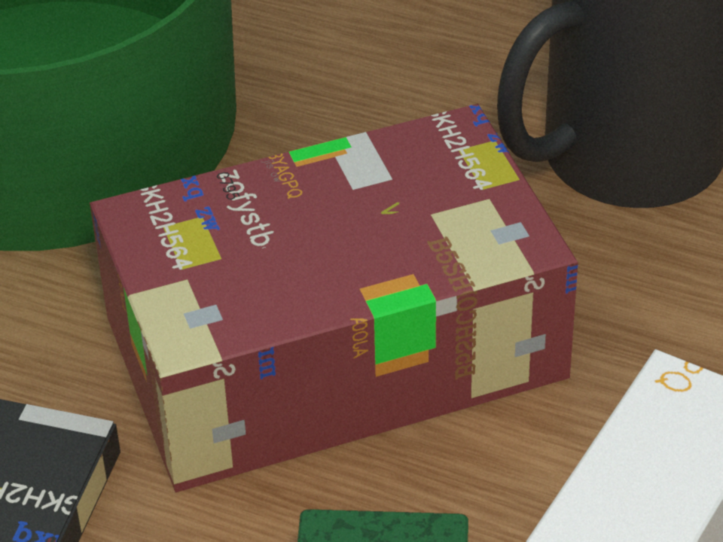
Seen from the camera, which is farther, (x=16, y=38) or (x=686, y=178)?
(x=16, y=38)

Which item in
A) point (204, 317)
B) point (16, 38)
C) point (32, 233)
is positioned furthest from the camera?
point (16, 38)

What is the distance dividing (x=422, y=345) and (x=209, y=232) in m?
0.089

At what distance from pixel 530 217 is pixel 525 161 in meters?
0.121

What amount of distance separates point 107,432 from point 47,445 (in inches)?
0.86

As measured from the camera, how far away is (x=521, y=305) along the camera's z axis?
2.502 feet

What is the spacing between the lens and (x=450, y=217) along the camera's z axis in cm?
77.5

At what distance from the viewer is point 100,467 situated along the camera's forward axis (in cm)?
76.1

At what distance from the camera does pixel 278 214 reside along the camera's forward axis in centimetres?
77.8

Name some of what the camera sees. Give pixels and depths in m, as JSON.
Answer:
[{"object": "mug", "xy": [623, 98], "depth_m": 0.830}]

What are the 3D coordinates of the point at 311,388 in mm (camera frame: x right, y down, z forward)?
(-18, 42, 753)

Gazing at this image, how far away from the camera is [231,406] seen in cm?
74.4

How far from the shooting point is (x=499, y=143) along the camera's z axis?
80.3cm

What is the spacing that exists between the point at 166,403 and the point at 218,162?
187 mm

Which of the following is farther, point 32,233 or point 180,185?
point 32,233

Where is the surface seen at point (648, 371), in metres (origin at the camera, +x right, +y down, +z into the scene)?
(0.076, 0.027, 0.556)

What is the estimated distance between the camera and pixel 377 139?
2.646ft

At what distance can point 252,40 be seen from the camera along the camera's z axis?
954 mm
